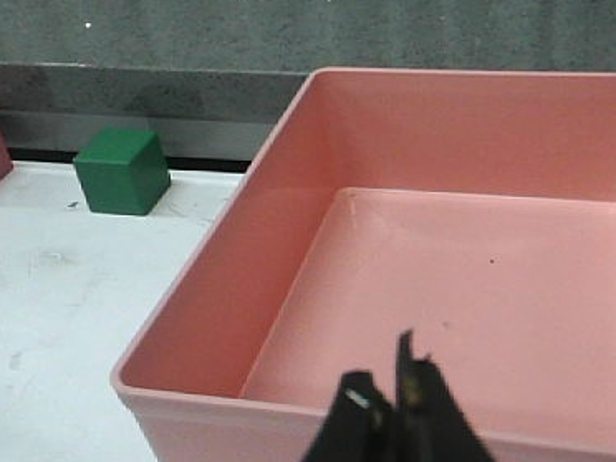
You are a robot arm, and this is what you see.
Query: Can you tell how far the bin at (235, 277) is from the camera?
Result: 46.6 cm
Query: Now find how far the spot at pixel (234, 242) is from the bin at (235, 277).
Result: 2.0 cm
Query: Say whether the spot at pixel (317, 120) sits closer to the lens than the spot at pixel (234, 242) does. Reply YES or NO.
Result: NO
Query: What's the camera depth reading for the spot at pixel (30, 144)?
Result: 73.6 cm
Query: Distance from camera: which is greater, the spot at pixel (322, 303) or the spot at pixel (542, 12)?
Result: the spot at pixel (542, 12)
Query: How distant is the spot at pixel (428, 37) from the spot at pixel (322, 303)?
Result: 24.4 cm
